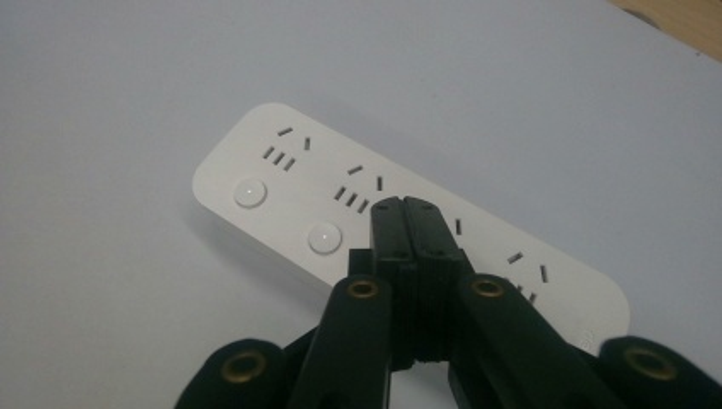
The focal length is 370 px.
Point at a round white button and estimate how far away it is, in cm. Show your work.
Position in the image: (326, 236)
Endpoints: (309, 238), (341, 238)
Apparent size = 341 − 309 = 32 px
True size ≈ 1.4 cm
Distance from the camera = focal length × true size ÷ apparent size = 370 × 1.4 ÷ 32 = 16.2 cm
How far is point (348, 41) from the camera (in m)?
0.254
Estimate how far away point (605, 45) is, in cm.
25.9
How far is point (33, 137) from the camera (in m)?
0.219
